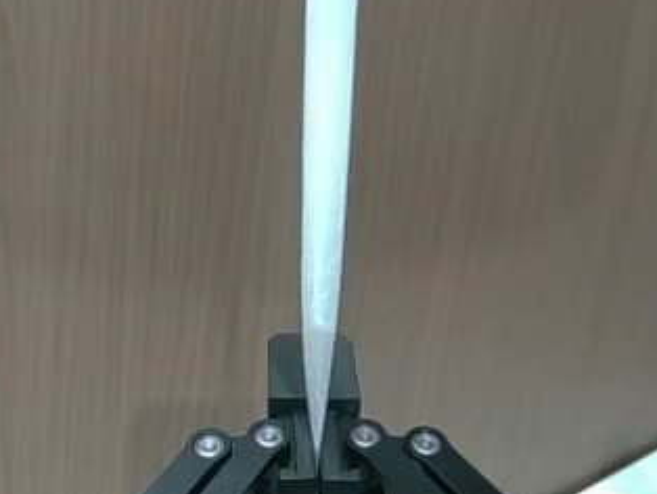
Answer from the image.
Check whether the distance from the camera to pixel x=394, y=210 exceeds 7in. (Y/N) Y.
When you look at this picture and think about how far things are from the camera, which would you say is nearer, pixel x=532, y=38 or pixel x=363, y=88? It looks like pixel x=363, y=88 is nearer.
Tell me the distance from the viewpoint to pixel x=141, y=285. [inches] Pixel x=141, y=285 sits about 11.5in away.
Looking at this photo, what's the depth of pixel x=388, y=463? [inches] 5.6in.
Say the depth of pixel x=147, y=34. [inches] 10.3in, roughly.
